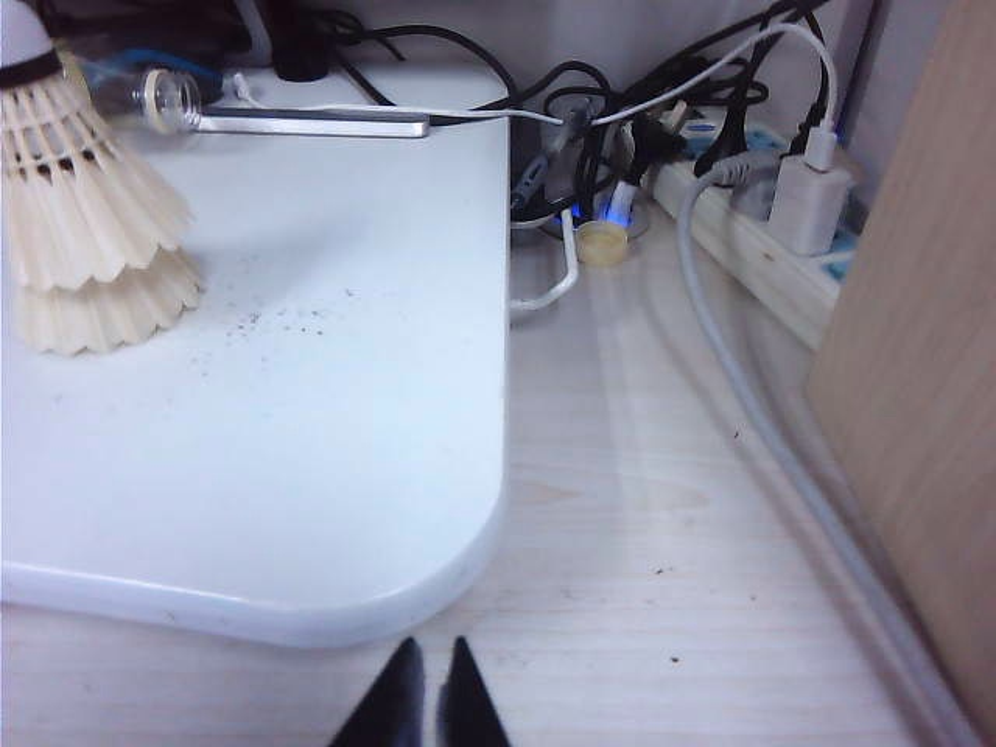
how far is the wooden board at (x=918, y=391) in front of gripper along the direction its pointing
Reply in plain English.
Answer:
Close to 13.7 centimetres.
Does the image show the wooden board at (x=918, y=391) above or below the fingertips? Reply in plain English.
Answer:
The wooden board at (x=918, y=391) appears above the fingertips in the image.
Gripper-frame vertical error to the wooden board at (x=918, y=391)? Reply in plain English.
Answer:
It's 4.7 centimetres down in the gripper's frame.
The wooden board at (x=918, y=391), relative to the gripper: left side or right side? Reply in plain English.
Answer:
I'd say right.
